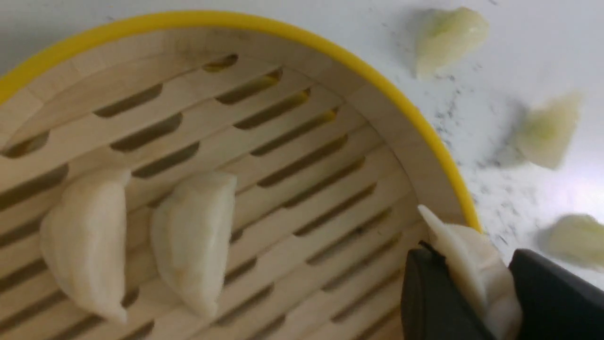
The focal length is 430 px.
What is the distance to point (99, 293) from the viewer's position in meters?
0.167

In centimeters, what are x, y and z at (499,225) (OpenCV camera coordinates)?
(13.0, 3.3, 28.6)

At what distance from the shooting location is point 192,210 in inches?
6.83

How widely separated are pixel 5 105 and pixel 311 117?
125mm

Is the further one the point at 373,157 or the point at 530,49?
the point at 530,49

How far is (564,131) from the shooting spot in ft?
0.998

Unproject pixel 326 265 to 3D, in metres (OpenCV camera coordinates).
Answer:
(0.011, 0.044, 0.208)

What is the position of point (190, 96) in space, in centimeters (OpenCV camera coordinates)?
(-5.2, -3.6, 19.5)

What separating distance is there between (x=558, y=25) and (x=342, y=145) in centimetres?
22.9

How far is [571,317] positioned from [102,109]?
181 mm

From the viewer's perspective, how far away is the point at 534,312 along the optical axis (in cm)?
9.8

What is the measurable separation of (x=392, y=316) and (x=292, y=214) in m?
0.073

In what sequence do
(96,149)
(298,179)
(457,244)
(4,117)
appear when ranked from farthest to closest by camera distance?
(298,179) → (96,149) → (4,117) → (457,244)

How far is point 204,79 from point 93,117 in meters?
0.050

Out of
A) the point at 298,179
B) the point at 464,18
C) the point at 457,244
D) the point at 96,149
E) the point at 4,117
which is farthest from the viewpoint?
the point at 464,18

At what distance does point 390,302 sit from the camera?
21.5 cm

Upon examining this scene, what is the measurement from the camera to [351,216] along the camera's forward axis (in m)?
0.216

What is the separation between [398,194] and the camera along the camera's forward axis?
0.224 meters

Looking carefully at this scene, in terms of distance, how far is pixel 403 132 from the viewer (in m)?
0.210

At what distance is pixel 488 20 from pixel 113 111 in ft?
0.844

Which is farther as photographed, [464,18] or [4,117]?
[464,18]

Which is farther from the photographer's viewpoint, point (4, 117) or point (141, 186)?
point (141, 186)

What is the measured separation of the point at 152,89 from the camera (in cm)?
19.1
